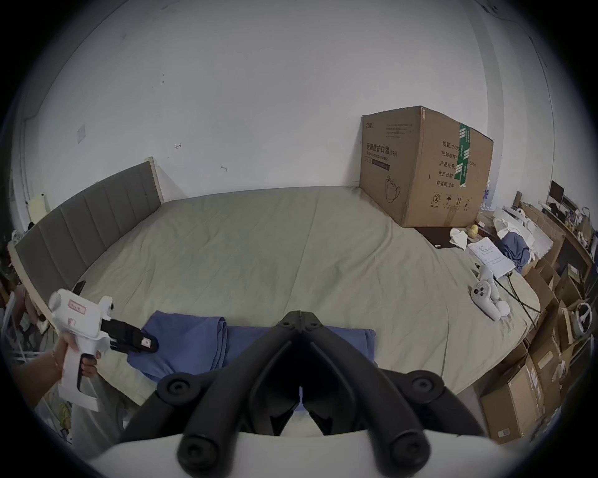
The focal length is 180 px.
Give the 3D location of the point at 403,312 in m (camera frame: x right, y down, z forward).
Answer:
(0.235, 0.165, 0.333)

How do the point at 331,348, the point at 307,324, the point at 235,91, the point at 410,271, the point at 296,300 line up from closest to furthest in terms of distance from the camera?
1. the point at 331,348
2. the point at 307,324
3. the point at 296,300
4. the point at 410,271
5. the point at 235,91

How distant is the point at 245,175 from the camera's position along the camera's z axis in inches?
43.90

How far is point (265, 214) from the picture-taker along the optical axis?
0.783 metres

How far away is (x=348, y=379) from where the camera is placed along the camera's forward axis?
0.165 ft

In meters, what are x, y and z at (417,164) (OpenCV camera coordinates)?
(0.440, -0.278, 0.525)

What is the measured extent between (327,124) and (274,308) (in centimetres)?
108.9

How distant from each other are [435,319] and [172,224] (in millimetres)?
1079

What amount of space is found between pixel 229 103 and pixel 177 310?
1.156 metres

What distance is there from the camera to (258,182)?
1150mm

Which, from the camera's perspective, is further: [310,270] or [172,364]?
[310,270]

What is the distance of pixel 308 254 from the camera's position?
1.724 ft

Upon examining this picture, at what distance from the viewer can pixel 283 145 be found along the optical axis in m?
1.028

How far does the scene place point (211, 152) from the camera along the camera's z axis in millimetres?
1006

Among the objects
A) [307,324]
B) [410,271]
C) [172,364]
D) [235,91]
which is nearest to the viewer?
[307,324]

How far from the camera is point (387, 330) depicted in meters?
0.304

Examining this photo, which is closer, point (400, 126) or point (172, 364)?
point (172, 364)

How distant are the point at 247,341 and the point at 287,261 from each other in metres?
0.260

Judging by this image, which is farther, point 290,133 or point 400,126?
point 290,133

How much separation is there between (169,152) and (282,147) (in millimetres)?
833

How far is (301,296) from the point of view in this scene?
392mm

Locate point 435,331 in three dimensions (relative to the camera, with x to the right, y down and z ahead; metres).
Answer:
(0.297, 0.201, 0.276)

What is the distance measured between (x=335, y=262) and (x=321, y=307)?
157mm
